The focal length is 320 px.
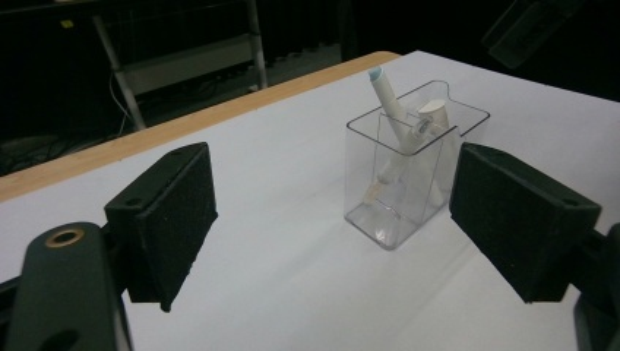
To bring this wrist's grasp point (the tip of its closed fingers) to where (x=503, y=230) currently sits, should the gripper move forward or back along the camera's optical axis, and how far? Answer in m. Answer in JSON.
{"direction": "back", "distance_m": 0.023}

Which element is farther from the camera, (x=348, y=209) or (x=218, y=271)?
(x=348, y=209)

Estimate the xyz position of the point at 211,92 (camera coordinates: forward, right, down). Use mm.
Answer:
(2259, -705, -592)

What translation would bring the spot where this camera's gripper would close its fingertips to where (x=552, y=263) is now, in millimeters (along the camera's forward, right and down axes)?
(-35, 49, 19)

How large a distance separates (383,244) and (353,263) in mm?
34

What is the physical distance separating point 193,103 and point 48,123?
0.792m

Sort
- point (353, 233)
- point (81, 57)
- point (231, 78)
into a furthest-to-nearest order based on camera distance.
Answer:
point (231, 78)
point (81, 57)
point (353, 233)

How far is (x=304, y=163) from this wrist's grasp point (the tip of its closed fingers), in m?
0.273

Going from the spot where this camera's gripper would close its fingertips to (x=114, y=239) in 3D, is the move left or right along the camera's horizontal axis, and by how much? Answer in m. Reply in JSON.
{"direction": "left", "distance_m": 0.054}

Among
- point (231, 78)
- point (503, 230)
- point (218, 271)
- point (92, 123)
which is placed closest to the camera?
point (503, 230)

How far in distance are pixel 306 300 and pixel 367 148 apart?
0.126 metres

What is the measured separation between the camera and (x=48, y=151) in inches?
67.14

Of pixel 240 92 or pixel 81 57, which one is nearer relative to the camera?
pixel 81 57

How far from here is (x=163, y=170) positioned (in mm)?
87

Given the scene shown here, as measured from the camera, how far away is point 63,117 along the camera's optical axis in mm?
1655

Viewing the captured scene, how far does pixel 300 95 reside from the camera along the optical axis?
0.531 m

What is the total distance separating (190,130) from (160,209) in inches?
17.13

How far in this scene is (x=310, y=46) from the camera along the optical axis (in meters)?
2.913

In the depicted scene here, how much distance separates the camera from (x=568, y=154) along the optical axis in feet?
1.225

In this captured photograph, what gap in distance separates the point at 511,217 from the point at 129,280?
0.098 meters

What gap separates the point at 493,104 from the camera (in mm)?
480

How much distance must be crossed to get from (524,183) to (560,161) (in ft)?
1.210

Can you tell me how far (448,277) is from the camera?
25.5 cm

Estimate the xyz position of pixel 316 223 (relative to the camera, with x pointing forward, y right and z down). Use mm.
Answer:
(307, 6, 45)

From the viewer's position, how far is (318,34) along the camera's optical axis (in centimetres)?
290.8

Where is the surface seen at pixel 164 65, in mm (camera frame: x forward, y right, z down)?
(1669, -770, -586)

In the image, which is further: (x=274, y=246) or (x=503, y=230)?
(x=274, y=246)
